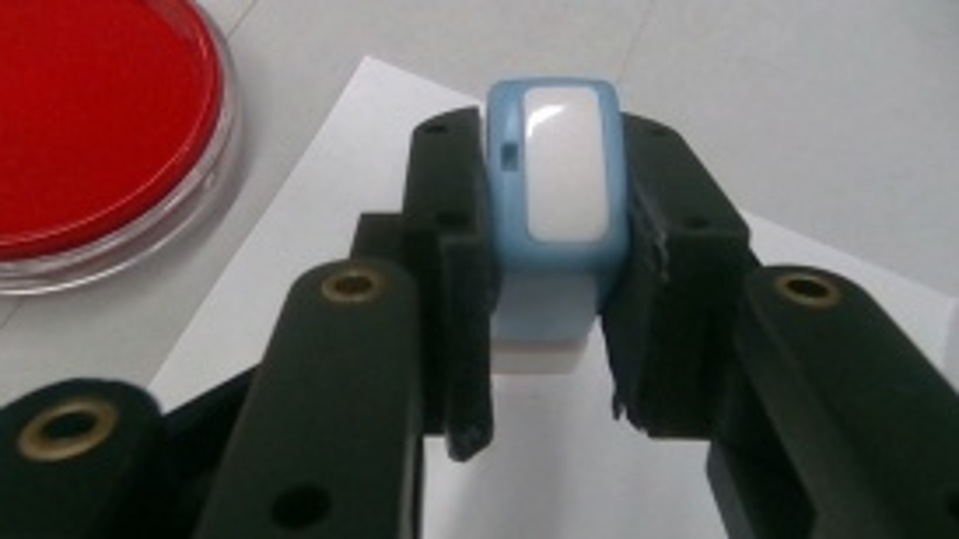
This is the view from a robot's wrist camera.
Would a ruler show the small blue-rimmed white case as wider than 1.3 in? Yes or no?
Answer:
no
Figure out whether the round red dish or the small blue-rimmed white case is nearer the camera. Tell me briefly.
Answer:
the small blue-rimmed white case
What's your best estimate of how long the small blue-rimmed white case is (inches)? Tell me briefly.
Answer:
Around 1.4 in, longest side.
